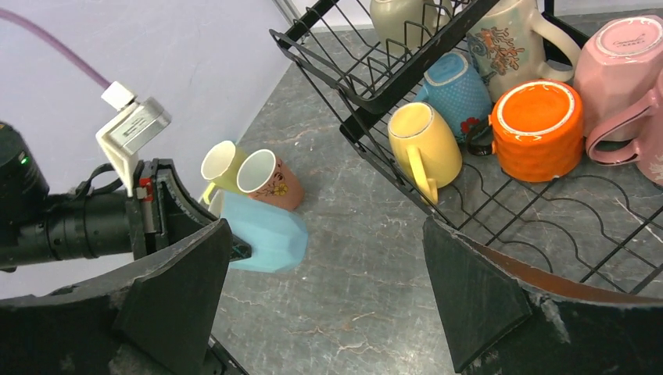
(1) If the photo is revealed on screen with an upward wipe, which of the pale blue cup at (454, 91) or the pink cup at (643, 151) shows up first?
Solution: The pink cup
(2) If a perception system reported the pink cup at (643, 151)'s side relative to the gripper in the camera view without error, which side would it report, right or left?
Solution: Right
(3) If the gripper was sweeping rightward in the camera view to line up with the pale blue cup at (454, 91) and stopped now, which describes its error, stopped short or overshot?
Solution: Stopped short
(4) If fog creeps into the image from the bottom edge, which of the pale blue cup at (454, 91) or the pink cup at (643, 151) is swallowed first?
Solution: The pink cup
